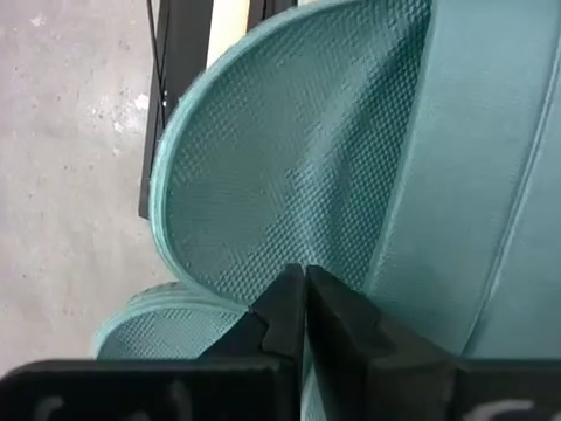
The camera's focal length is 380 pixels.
<question>How long would a straight line from the teal-green rubber slide at [383, 152] to point [77, 282] be?</question>
<answer>approx. 1282 mm</answer>
<question>Where along the depth axis is the teal-green rubber slide at [383, 152], counting from the camera?</question>
<answer>approx. 112 mm</answer>
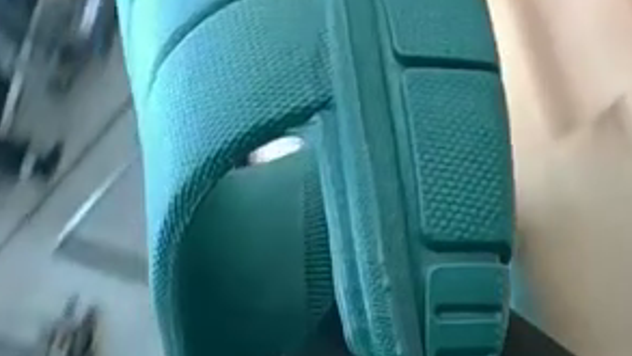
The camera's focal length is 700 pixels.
<question>How long would a straight line from point [602, 296] to the strap at [221, 124] be?</question>
<answer>approx. 326 mm</answer>
<question>Where along the depth axis is the strap at [221, 124], counting from the camera?</question>
<answer>approx. 88 mm</answer>
